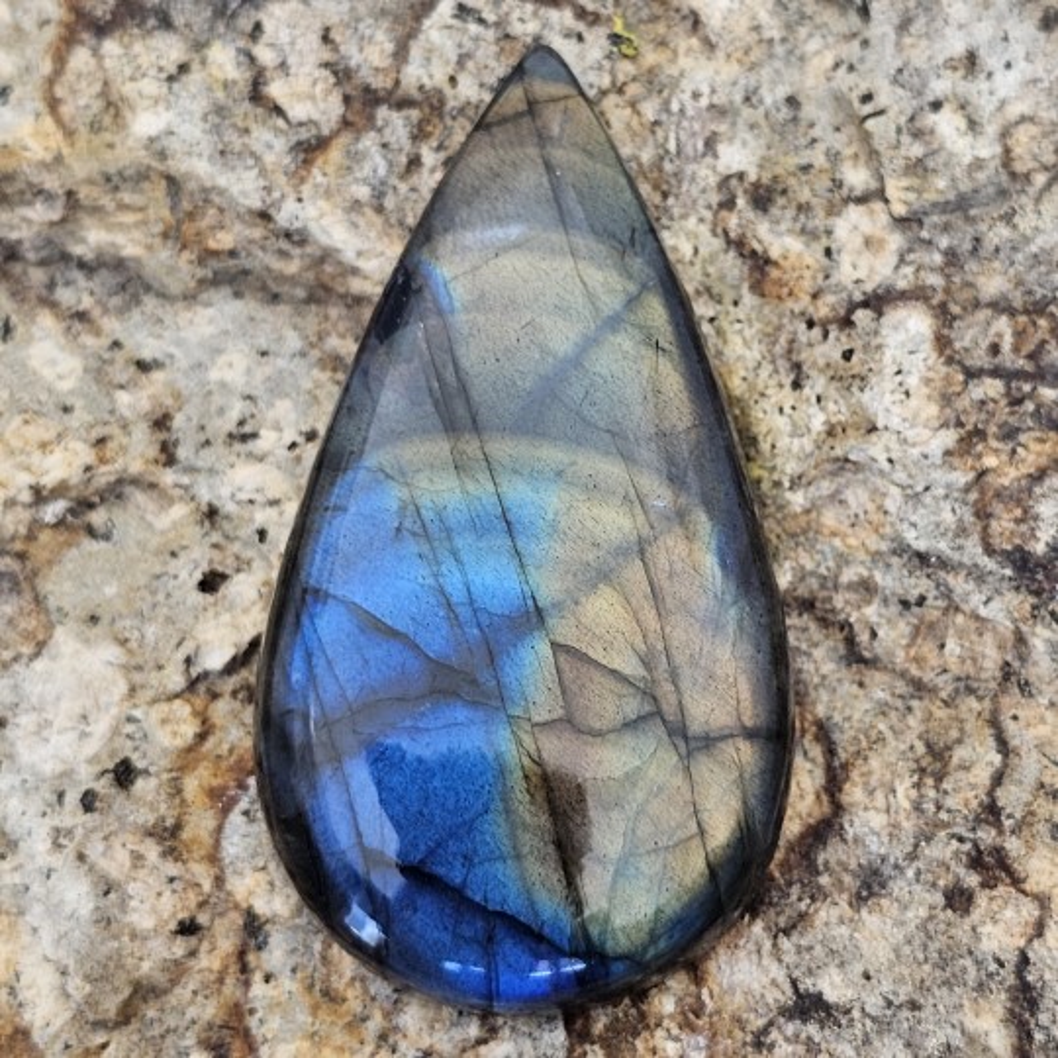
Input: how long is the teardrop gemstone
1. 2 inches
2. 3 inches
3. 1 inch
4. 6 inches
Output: 1
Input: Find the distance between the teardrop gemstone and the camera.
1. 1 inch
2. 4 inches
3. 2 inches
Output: 2
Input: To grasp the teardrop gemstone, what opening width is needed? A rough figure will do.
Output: 1 inch
